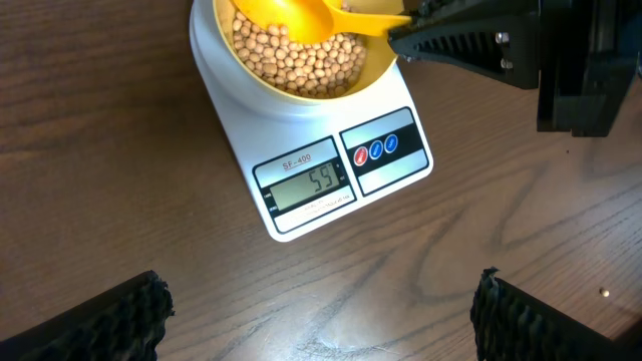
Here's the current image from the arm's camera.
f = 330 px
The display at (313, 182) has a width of 1.8 cm.
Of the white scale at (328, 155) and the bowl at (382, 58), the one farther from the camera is the white scale.
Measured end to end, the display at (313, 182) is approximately 5.1 cm.
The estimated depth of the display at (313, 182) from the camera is 25.0 cm.
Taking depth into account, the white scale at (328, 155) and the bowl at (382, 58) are 8.0 cm apart.
